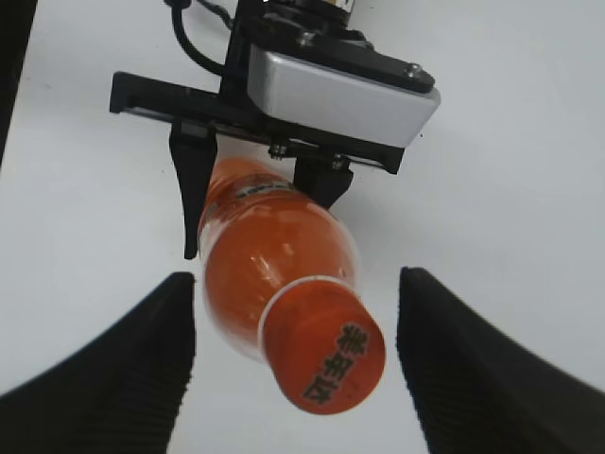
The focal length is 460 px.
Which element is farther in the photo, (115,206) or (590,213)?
(590,213)

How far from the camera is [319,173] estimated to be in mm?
253

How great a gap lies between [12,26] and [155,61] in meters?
0.09

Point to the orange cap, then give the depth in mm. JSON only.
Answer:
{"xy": [327, 359], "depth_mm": 114}

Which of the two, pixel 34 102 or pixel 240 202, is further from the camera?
pixel 34 102

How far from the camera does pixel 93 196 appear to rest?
1.042 ft

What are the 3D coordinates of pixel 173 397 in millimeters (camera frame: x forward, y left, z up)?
(103, 29, -41)

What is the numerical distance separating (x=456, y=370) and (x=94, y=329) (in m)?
0.31

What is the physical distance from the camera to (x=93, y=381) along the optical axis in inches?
2.86

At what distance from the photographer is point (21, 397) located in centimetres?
6.9

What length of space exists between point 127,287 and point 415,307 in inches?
10.89

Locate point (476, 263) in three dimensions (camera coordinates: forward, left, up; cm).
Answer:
(39.1, -14.4, -4.5)

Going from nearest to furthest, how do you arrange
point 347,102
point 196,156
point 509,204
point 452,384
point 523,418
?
point 523,418, point 452,384, point 347,102, point 196,156, point 509,204

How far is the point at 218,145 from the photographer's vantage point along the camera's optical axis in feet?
1.07

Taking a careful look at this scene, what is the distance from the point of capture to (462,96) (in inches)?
14.17

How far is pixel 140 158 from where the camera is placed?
0.32 meters

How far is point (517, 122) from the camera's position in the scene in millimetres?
374

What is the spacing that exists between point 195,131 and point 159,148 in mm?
92
